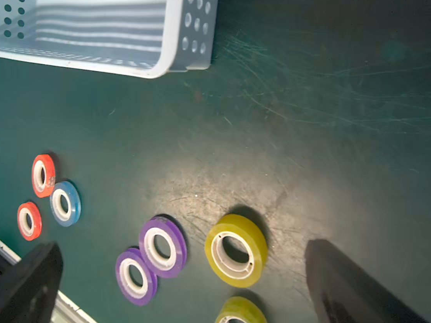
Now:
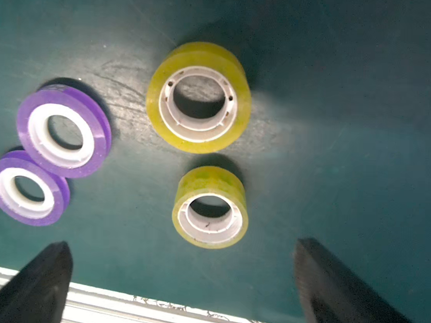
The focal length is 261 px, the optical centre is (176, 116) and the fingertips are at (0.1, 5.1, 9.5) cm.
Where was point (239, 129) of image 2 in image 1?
[256, 276]
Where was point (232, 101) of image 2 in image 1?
[252, 258]
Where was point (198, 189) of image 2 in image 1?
[232, 311]
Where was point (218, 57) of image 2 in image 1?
[243, 231]
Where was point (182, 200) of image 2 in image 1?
[221, 316]
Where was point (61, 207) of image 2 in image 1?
[150, 295]
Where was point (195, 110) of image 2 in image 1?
[235, 254]
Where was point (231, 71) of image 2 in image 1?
[250, 241]
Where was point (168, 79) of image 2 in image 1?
[218, 234]
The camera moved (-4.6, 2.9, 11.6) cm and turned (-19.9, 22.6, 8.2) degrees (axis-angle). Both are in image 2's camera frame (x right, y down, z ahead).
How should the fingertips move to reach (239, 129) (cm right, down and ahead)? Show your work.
In image 1: (256, 276)
Lens distortion: small
Corrected for the turn = (256, 276) rotated by (19.9, -22.6, -8.2) degrees = (159, 161)
Parallax in x = 159 - 239 = -80 px
Pixels from centre = 159 - 176 = -17 px
Depth = (focal length × move right - pixels from centre × move ahead) / parallax = (261 × (-4.6) - (-17) × 11.6) / (-80) = (-1200.6 - (-197.2)) / (-80) = -1003.4 / (-80) = 12.5 cm
Right of the camera = (x - centre x) × depth / focal length = (239 - 176) × 12.5 / 261 = 3.0 cm
Down from the camera = (y - centre y) × depth / focal length = (129 - 116) × 12.5 / 261 = 0.6 cm
From the fingertips = (right, down, depth) - fingertips = (3.0, 0.6, 12.5) - (0.1, 5.1, 9.5) = (2.9, -4.5, 3.0) cm
Is that point where the fingertips would close? no
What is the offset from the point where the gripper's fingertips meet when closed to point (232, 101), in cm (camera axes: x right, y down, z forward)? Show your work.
In image 1: (252, 258)
Lens distortion: small
Corrected for the turn = (252, 258) rotated by (19.9, -22.6, -8.2) degrees = (155, 148)
Parallax in x = 155 - 232 = -77 px
Pixels from centre = 155 - 176 = -21 px
Depth = (focal length × move right - pixels from centre × move ahead) / parallax = (261 × (-4.6) - (-21) × 11.6) / (-77) = (-1200.6 - (-243.6)) / (-77) = -957 / (-77) = 12.4 cm
Right of the camera = (x - centre x) × depth / focal length = (232 - 176) × 12.4 / 261 = 2.7 cm
Down from the camera = (y - centre y) × depth / focal length = (101 - 116) × 12.4 / 261 = -0.7 cm
From the fingertips = (right, down, depth) - fingertips = (2.7, -0.7, 12.4) - (0.1, 5.1, 9.5) = (2.6, -5.8, 2.9) cm
Is that point where the fingertips would close? no
